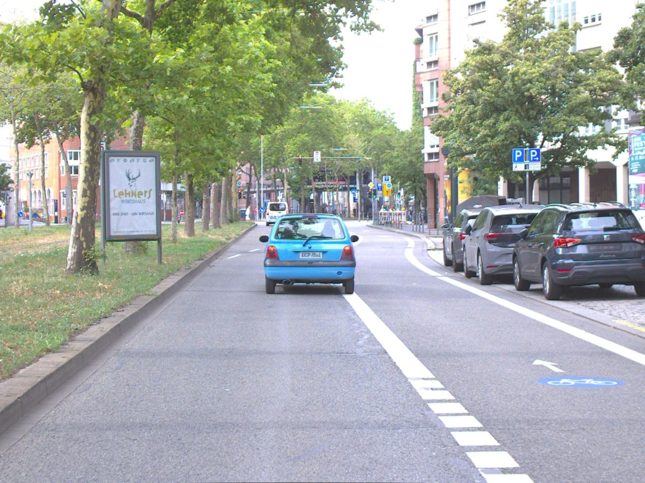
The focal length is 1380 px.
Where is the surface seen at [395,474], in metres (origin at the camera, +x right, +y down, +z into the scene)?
(0.41, 1.31, 7.82)

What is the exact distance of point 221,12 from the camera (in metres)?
37.6

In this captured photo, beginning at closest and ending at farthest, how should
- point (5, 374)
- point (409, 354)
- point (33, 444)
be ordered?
point (33, 444), point (5, 374), point (409, 354)

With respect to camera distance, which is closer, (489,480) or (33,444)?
(489,480)

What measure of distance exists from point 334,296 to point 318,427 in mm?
13970

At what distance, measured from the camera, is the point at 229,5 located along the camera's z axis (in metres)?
37.3

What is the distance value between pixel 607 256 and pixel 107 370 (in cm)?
1109

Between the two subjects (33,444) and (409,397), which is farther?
(409,397)

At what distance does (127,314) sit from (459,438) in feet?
29.1

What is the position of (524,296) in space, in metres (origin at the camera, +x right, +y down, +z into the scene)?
(3.47, 0.94, 23.75)

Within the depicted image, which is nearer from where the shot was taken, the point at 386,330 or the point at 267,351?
the point at 267,351

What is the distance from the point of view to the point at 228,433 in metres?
9.15

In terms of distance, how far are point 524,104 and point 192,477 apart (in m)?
40.4

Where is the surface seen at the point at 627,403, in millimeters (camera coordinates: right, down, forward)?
(2381, 1254, 10814)

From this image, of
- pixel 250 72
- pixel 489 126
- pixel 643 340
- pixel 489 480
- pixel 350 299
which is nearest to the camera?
pixel 489 480

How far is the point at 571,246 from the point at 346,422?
12707 millimetres

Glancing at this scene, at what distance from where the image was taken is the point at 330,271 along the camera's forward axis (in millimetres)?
23039

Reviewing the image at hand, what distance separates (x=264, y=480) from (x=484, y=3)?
7257 cm

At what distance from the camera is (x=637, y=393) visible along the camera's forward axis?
1143cm

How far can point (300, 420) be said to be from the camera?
977cm

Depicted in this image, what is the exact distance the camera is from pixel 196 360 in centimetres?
1349

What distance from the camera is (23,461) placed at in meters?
8.16

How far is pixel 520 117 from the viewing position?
47.6m
